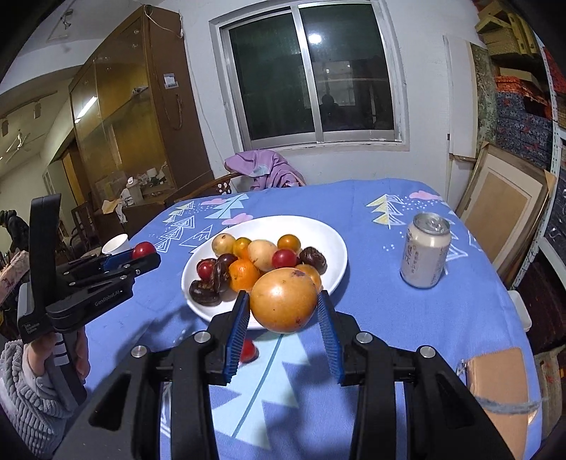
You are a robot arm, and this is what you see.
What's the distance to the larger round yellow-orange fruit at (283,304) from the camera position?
11 centimetres
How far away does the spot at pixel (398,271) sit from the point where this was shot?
30 centimetres
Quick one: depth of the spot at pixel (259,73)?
118 centimetres
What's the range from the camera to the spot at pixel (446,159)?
105 centimetres
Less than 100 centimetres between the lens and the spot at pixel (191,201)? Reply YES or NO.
YES
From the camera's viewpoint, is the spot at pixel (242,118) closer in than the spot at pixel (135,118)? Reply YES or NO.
NO
